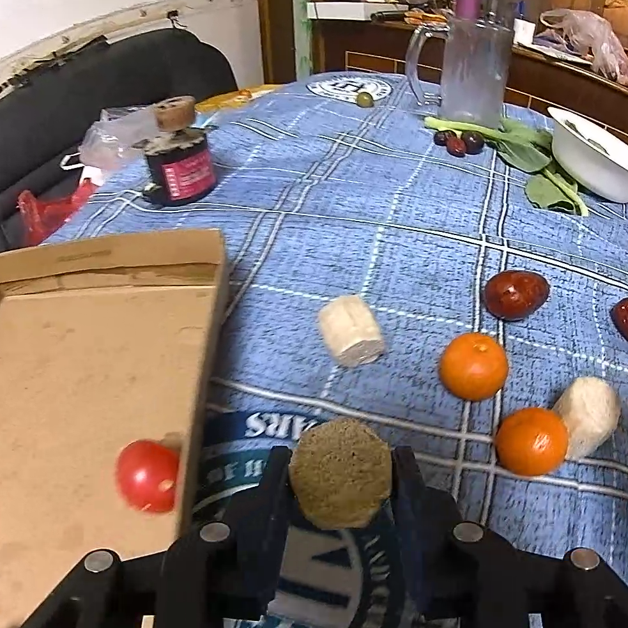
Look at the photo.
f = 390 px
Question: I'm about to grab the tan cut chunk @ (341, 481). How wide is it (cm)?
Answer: Close to 3 centimeters.

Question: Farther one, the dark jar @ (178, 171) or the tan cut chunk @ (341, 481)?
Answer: That would be the dark jar.

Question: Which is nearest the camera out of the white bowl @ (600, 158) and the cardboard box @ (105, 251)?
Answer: Pretty sure it's the cardboard box.

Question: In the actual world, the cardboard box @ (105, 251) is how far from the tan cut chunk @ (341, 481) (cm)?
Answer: It's about 20 centimeters.

